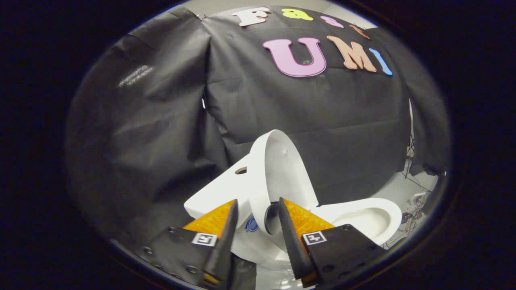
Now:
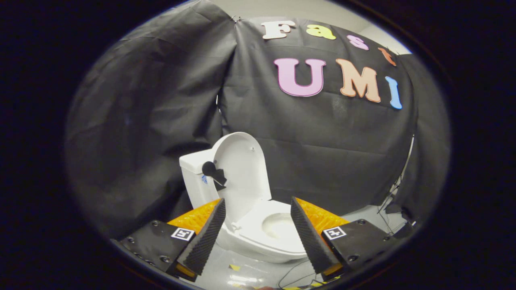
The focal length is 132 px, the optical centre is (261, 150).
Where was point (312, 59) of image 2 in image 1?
[304, 38]
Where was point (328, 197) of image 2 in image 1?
[364, 180]
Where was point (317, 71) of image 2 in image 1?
[314, 48]
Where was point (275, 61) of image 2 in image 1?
[264, 44]
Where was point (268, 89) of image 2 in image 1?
[265, 76]
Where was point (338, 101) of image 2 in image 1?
[345, 76]
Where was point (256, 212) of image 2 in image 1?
hidden
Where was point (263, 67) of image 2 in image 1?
[251, 53]
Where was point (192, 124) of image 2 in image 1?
[182, 140]
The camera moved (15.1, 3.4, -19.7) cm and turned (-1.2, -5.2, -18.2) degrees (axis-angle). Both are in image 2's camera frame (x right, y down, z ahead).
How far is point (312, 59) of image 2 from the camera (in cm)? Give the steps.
Match in image 1: (304, 38)
Lens distortion: too large to triangulate
Estimated depth ≈ 56.1 cm
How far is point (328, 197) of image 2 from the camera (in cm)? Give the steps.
Match in image 1: (364, 180)
Lens distortion: too large to triangulate
Estimated depth ≈ 79.5 cm
